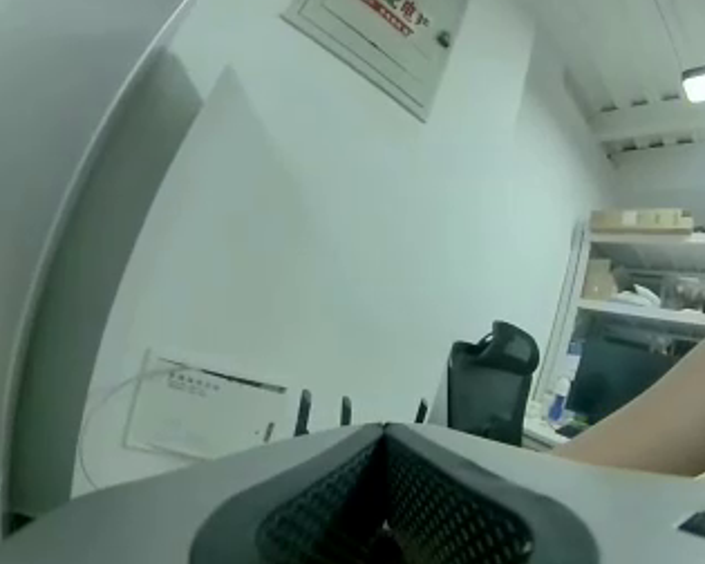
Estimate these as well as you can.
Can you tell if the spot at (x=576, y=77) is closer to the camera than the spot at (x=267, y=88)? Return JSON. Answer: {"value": false}
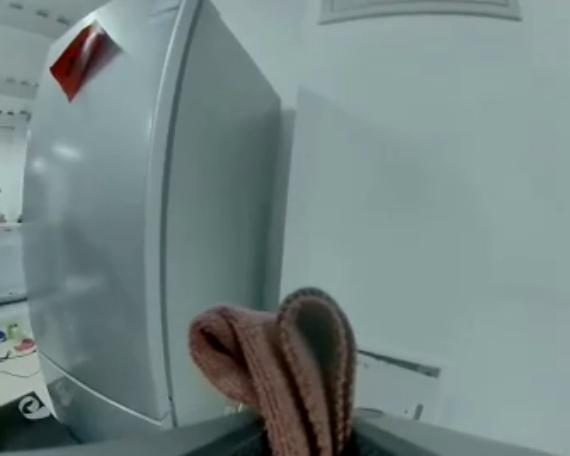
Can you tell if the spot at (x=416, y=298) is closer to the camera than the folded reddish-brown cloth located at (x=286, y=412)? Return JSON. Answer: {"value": false}
